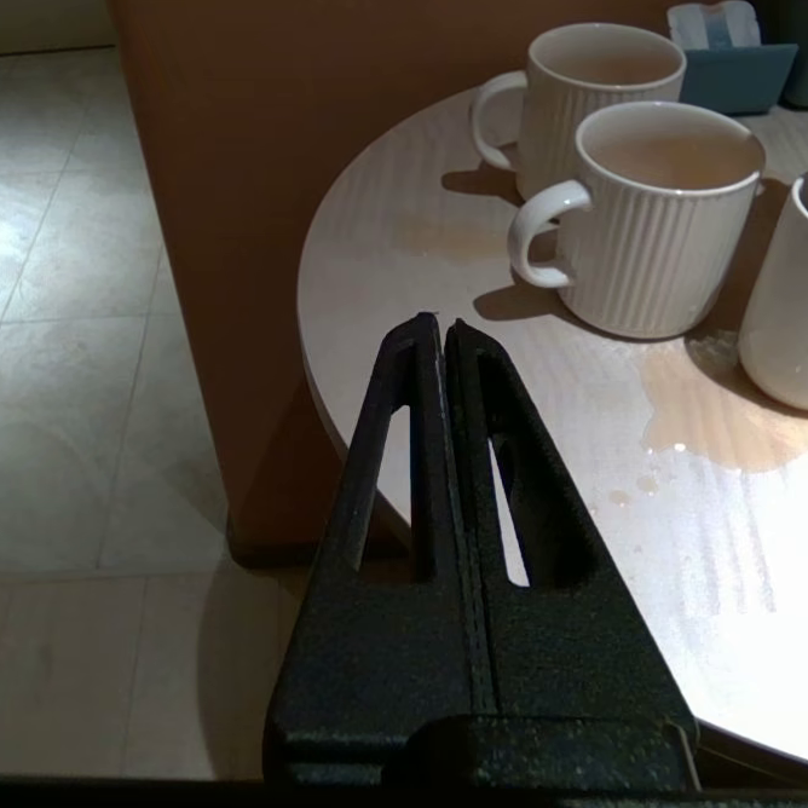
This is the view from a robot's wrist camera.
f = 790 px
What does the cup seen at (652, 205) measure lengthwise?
5.2 inches
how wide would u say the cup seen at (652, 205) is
3.6 inches
